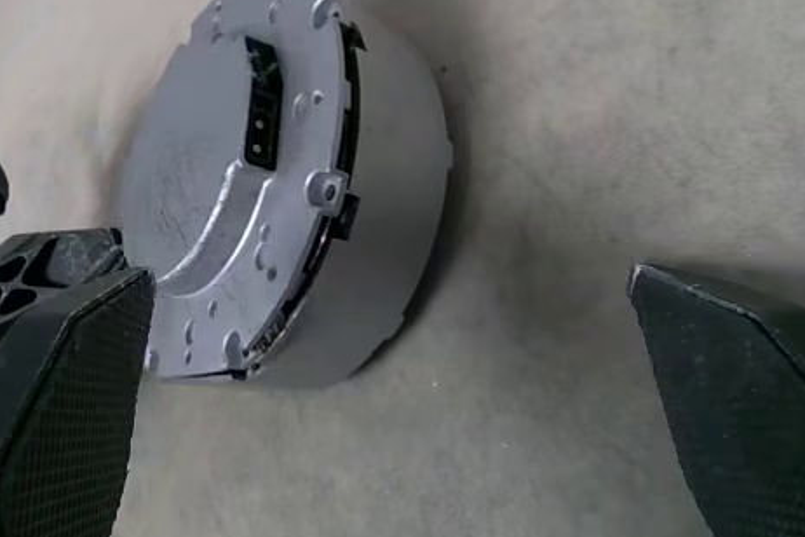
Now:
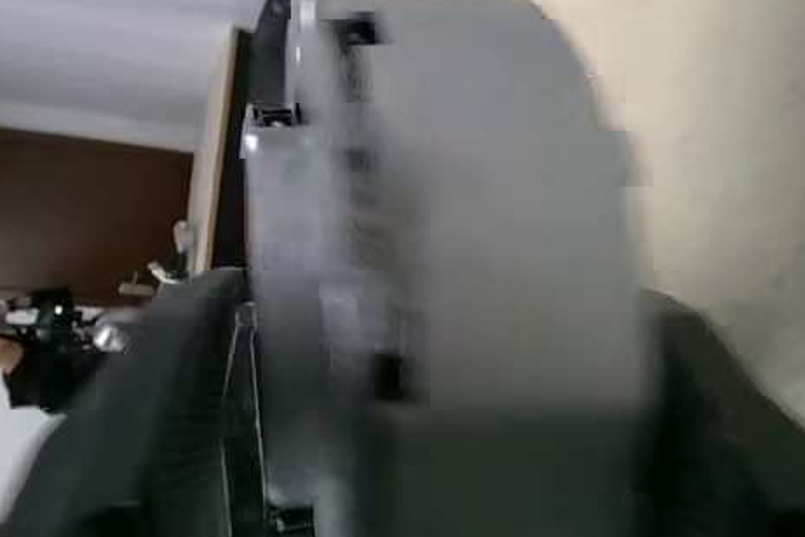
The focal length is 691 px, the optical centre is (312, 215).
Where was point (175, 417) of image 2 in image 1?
on the gripper
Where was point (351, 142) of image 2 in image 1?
moved
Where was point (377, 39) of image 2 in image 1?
on the gripper
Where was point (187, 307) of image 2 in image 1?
on the gripper
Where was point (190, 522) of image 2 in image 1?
on the gripper
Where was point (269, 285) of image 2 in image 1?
moved
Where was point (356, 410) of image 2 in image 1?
on the gripper
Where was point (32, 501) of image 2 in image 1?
on the gripper
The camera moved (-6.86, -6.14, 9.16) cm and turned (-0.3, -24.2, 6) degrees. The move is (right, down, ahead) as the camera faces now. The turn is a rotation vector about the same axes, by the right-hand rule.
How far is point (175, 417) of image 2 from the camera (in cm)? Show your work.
In image 1: it moves with the camera, so can't triangulate
Estimated depth ≈ 6.6 cm
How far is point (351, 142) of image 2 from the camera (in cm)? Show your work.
In image 1: it moved, so can't triangulate
Estimated depth ≈ 7.6 cm
